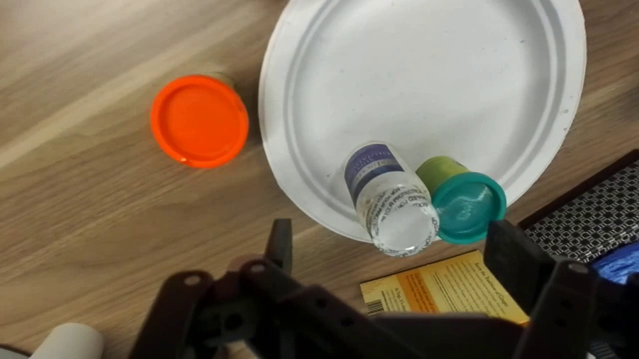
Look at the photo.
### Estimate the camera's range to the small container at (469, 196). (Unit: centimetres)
About 23.6 centimetres from the camera.

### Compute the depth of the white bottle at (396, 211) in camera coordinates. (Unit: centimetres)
Roughly 20.3 centimetres.

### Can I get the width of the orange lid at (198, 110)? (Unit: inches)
It's about 2.0 inches across.

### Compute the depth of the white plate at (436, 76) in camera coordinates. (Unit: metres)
Somewhere near 0.252 metres.

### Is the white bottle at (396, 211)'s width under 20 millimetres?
No

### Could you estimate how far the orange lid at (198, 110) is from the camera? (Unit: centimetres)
About 19.7 centimetres.

